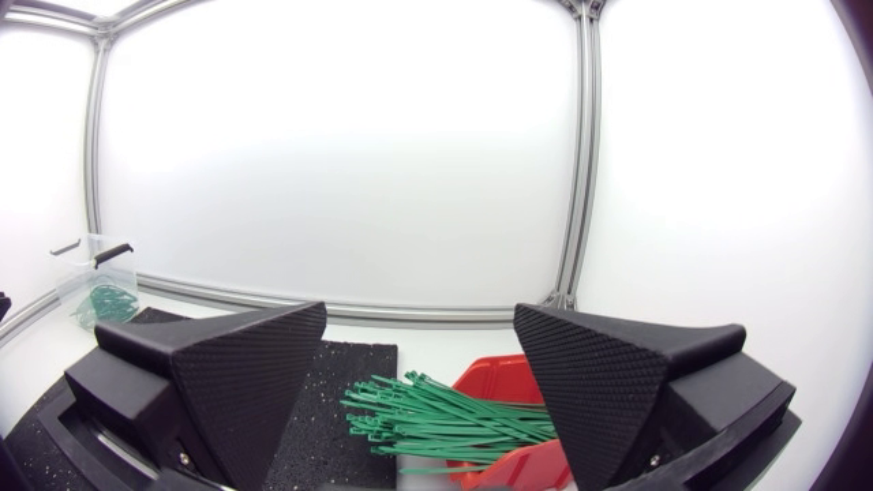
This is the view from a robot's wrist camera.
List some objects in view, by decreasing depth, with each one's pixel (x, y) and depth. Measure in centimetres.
1. black speckled mat: [317, 448]; 29.1 cm
2. red plastic bin: [540, 467]; 22.0 cm

